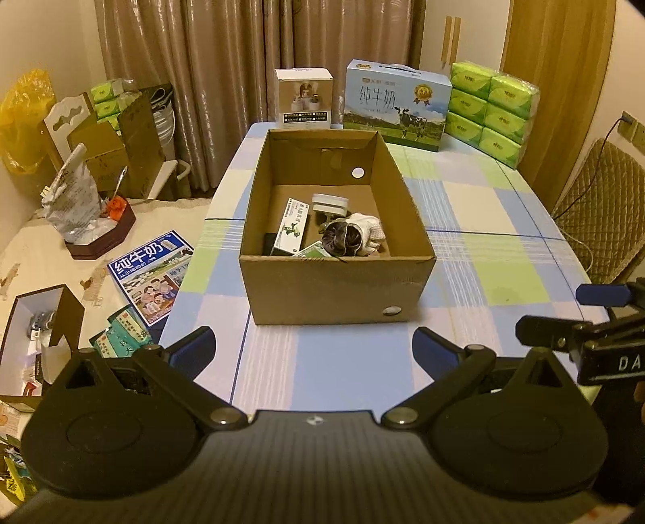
Input: Depth-wise, the spot at (400,200) or the spot at (255,103): which comes first?
Output: the spot at (400,200)
Input: The spot at (317,406) closer than 500 millimetres to the lens? True or false?
Output: true
Input: What's the distance from my viewpoint to the spot at (483,363), in millimeters? Roughly is fine. Don't use digits.
Output: seventy-nine millimetres
Input: I'd like the distance from the camera to the spot at (288,277). Use millimeters. Roughly is fine. Don't use digits.
Output: three hundred twenty millimetres
Input: what depth is the spot at (365,236) at
Use millimeters. Roughly is fine. Don't use digits.
Output: four hundred forty millimetres
Input: camera to the spot at (454,145) distance pls
Use millimeters. Roughly is fine. Don't use digits.
Output: seven hundred ninety-one millimetres
